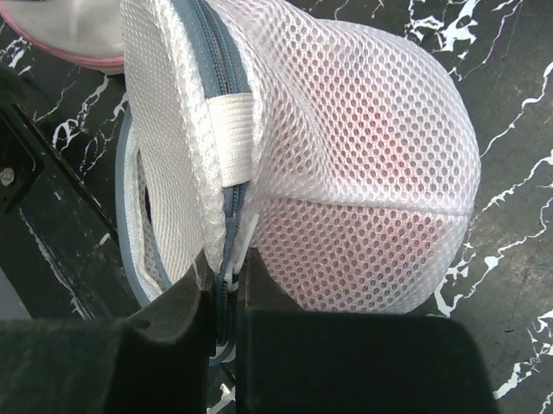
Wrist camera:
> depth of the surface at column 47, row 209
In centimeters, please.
35.3 centimeters.
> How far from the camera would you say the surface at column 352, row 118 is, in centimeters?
15.2 centimeters.
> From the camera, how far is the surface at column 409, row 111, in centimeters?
15.6 centimeters.
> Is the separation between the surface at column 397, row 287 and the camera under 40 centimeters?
Yes.
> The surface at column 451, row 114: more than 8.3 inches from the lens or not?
No.
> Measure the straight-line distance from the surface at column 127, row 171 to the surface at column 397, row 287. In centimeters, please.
16.7 centimeters.
